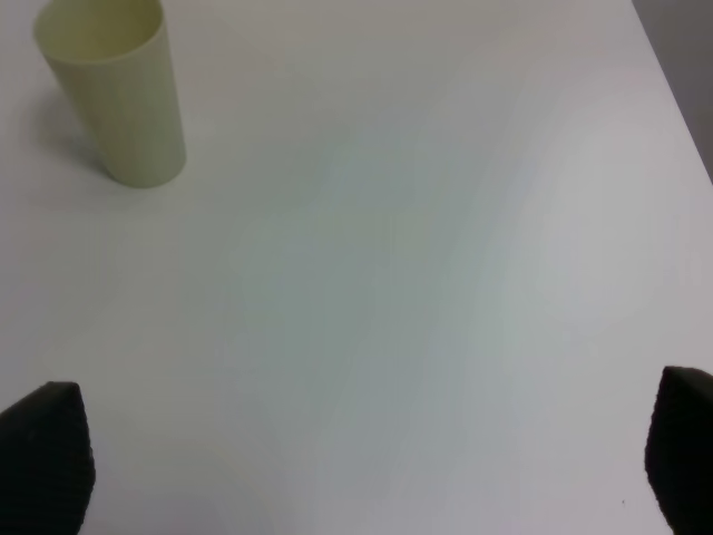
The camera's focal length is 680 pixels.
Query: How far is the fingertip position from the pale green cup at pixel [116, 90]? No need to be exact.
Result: approx 32cm
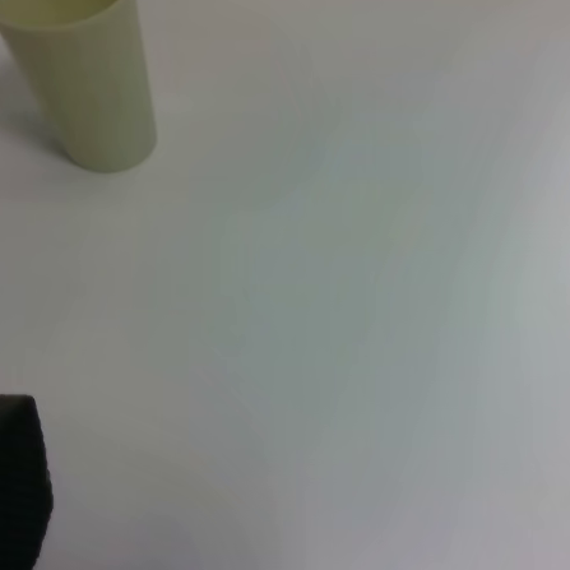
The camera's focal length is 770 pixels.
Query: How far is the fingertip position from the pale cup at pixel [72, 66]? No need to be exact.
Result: approx 32cm
